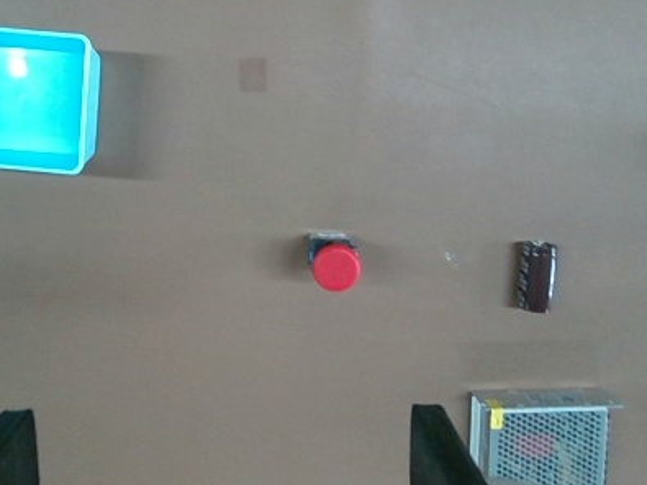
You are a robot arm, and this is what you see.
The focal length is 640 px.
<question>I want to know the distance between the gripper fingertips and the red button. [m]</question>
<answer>It measures 0.348 m.</answer>
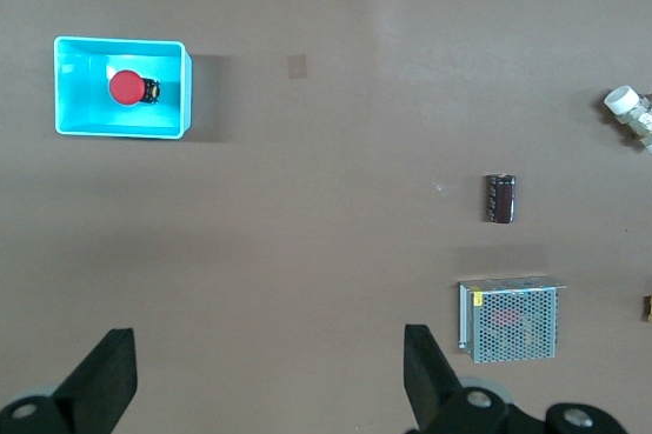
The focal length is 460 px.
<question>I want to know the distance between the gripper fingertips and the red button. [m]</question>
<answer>It measures 0.409 m.</answer>
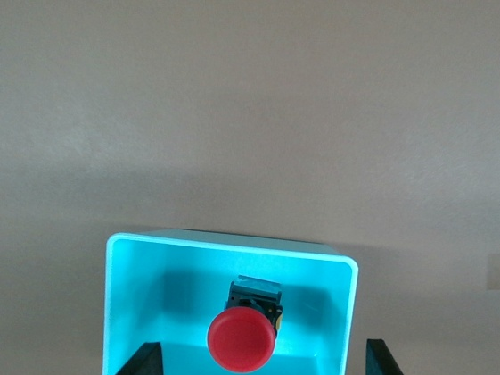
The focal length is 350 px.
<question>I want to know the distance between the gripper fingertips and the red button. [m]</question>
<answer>It measures 0.029 m.</answer>
